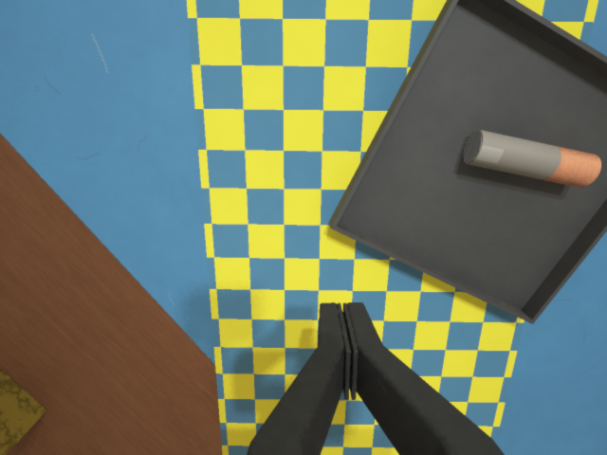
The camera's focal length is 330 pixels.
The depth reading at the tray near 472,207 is 196mm.
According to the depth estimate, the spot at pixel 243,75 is 178mm from the camera.
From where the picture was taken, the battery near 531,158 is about 169mm away.
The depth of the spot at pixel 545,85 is 176mm.
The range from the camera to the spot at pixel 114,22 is 172mm.
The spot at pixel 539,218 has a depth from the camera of 197mm.
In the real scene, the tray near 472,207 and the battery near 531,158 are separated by 39mm, point to point.
